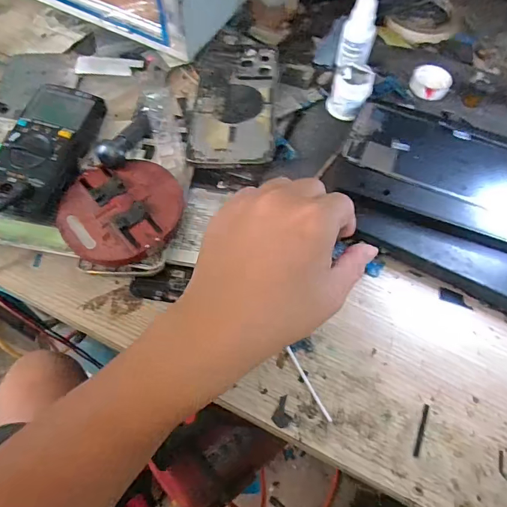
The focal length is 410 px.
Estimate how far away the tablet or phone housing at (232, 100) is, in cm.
39.4
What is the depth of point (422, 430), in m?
0.281
